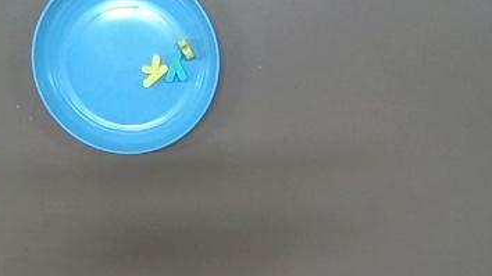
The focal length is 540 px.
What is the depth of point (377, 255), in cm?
66.0
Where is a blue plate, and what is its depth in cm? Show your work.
Position in the image: (117, 17)
Edge pixels: (32, 59), (218, 59)
Size in the image = 218 - 32 = 186 px
Physical size ~ 19.8 cm
Distance from the camera = focal length * physical size / size in the image = 540 * 19.8 / 186 = 57.5 cm
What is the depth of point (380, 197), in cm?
64.2
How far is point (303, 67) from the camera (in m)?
0.602
